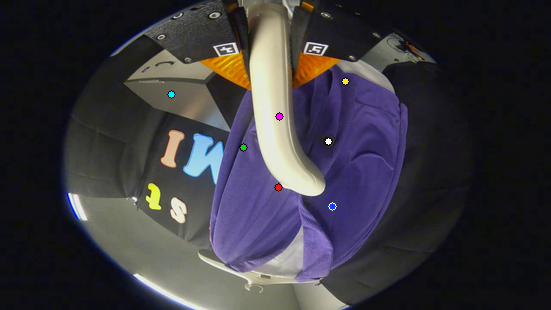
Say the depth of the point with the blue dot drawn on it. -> 212 mm
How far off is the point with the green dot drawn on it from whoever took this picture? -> 242 mm
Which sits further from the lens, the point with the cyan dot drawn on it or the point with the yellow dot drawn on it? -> the point with the cyan dot drawn on it
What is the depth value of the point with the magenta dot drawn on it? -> 106 mm
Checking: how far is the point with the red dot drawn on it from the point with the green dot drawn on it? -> 98 mm
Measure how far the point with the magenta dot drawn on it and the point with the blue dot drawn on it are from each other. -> 205 mm
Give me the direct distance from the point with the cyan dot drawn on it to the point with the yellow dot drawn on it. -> 472 mm
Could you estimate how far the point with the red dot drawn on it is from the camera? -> 216 mm
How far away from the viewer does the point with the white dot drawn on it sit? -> 218 mm
